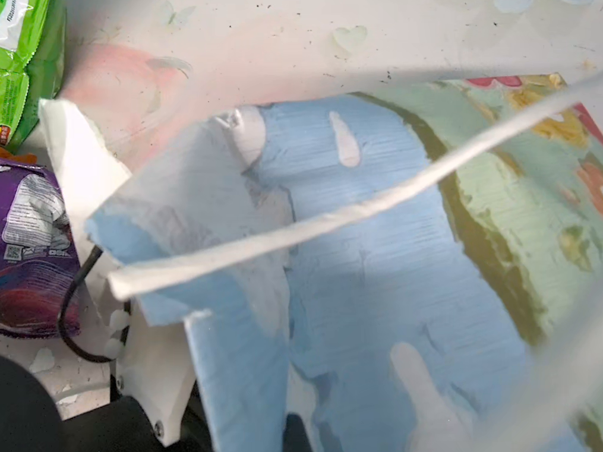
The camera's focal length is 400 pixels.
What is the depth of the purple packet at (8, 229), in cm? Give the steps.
Real size ≈ 13.3 cm
Edge pixels: (5, 334), (10, 160)
Size in the image = sqrt((10 - 5)^2 + (334 - 160)^2) = 174 px
Depth = focal length * real size / size in the image = 400 * 13.3 / 174 = 30.6 cm
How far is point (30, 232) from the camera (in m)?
0.318
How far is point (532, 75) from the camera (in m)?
0.359
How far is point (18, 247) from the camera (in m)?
0.313
